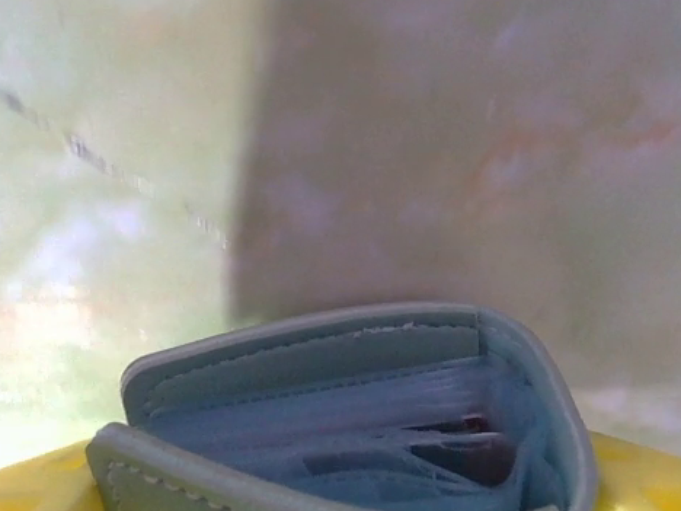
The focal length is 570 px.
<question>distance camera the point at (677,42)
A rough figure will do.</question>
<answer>The point at (677,42) appears at a camera distance of 8 cm.</answer>
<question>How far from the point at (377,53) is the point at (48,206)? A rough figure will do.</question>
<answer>The point at (48,206) and the point at (377,53) are 6 cm apart.</answer>
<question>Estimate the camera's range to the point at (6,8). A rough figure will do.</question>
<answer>The depth of the point at (6,8) is 8 cm.</answer>
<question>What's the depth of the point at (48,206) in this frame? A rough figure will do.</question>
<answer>In camera coordinates, the point at (48,206) has a depth of 9 cm.</answer>
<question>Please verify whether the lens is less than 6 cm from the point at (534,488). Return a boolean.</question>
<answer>False</answer>
